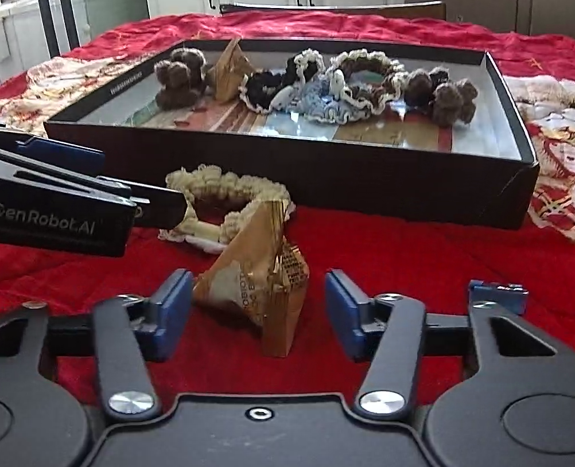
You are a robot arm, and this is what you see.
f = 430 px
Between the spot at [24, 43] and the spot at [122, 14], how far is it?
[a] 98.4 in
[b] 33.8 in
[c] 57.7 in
b
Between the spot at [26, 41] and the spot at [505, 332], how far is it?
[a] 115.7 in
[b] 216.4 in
a
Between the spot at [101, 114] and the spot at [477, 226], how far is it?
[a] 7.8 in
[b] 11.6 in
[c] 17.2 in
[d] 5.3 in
b
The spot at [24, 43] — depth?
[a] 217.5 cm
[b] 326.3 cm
a
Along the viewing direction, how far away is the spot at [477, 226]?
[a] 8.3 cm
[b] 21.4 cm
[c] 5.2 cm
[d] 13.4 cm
b
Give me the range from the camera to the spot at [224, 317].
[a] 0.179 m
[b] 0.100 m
a
